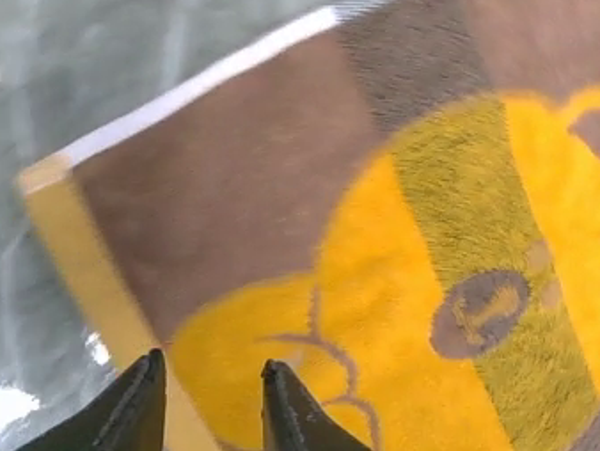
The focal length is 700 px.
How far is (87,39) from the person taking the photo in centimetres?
20.7

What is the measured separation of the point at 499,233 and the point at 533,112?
1.81 inches

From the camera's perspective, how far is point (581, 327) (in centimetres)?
29.5

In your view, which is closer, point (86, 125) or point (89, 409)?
point (89, 409)

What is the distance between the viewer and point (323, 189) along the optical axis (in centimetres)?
24.1

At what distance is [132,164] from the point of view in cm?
21.5

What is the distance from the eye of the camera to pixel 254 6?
0.226 m

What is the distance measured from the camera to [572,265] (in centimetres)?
28.8

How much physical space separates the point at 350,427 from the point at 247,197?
0.316 feet

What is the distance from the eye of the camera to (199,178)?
224 millimetres

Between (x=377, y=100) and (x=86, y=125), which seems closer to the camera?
(x=86, y=125)

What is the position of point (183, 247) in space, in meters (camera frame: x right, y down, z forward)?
(-0.038, 0.007, 0.225)

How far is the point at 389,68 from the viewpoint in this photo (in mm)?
245

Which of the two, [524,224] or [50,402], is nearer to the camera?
[50,402]

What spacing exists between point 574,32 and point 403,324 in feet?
0.412

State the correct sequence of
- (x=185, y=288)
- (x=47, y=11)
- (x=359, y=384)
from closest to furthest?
(x=47, y=11) → (x=185, y=288) → (x=359, y=384)

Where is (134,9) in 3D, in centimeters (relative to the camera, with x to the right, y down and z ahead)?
(-5.0, -6.4, 21.1)

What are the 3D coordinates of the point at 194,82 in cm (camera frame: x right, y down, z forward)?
(-3.3, -4.5, 22.1)

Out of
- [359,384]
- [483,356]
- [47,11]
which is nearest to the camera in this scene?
[47,11]

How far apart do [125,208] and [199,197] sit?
0.96 inches

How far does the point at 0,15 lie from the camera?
7.74 inches

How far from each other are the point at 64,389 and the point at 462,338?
0.490 feet

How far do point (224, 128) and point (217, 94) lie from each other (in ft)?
0.035
